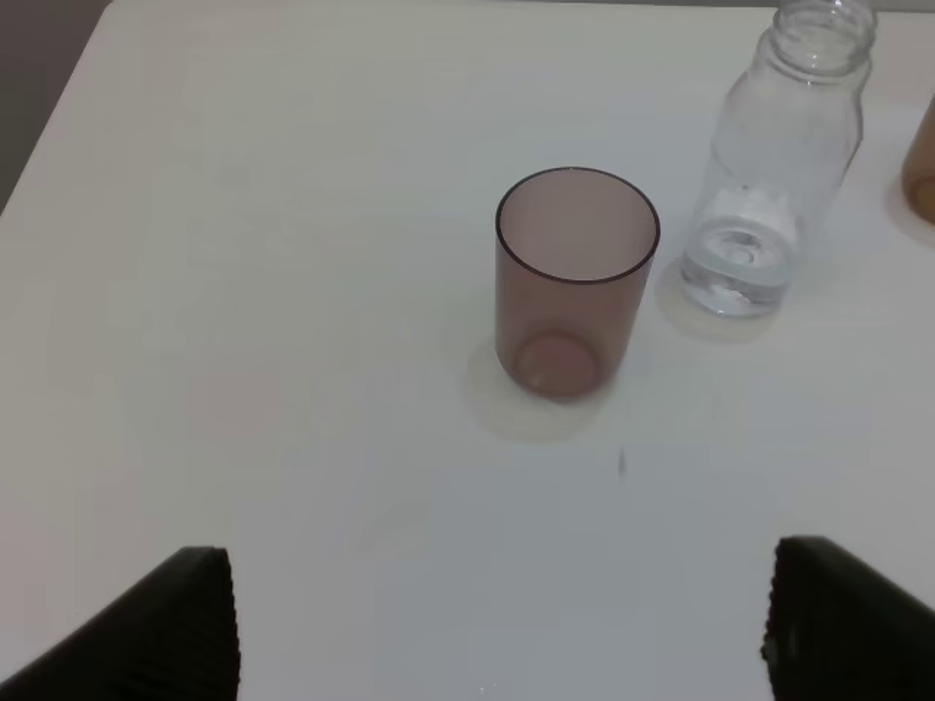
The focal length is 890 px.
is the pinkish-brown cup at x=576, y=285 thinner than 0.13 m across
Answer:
Yes.
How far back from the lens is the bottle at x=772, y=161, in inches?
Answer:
15.4 in.
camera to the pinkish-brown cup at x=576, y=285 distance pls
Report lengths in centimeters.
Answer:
33.7 cm.
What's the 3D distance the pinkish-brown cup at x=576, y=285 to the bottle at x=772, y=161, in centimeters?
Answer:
12.1 cm.
